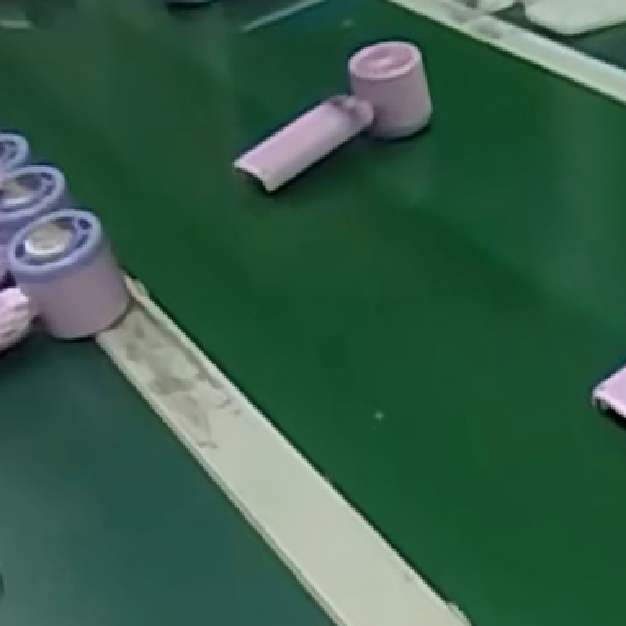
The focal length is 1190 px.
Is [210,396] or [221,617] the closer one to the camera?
[221,617]

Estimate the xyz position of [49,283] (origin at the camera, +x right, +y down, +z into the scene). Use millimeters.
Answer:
(-149, -17, 694)

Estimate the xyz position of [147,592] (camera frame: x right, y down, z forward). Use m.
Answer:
(-0.074, 0.127, 0.557)

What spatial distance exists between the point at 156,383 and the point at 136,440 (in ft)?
0.14

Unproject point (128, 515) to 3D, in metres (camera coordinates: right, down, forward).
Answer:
(-0.089, 0.099, 0.598)

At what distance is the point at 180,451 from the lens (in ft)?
2.03

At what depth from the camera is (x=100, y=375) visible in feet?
2.21

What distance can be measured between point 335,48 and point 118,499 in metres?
0.72

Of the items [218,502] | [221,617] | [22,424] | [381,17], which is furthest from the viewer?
[381,17]

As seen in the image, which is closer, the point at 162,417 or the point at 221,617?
the point at 221,617

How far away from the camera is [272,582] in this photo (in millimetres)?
543

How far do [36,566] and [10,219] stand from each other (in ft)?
0.83

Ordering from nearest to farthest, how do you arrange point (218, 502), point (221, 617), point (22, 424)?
1. point (221, 617)
2. point (218, 502)
3. point (22, 424)

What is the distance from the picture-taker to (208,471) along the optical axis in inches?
23.93

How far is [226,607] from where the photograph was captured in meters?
0.54

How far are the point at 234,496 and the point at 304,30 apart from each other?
72.2 cm

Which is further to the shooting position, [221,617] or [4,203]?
[4,203]

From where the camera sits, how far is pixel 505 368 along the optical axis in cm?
139.6

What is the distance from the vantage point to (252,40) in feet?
4.05

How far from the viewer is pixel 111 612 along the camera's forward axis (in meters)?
0.55

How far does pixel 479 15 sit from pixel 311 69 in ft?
0.75

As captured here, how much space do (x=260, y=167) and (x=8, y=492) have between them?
313 millimetres

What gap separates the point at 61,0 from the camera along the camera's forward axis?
1.40 metres
